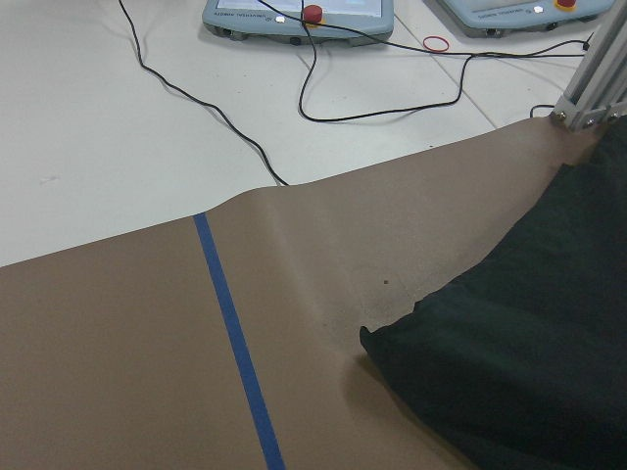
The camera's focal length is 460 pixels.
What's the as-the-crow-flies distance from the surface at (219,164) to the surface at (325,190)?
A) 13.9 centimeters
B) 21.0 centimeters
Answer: B
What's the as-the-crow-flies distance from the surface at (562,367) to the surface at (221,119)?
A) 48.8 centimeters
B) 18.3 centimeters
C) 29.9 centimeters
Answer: A
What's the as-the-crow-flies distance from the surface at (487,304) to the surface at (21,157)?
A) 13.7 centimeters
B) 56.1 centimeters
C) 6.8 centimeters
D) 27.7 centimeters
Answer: B
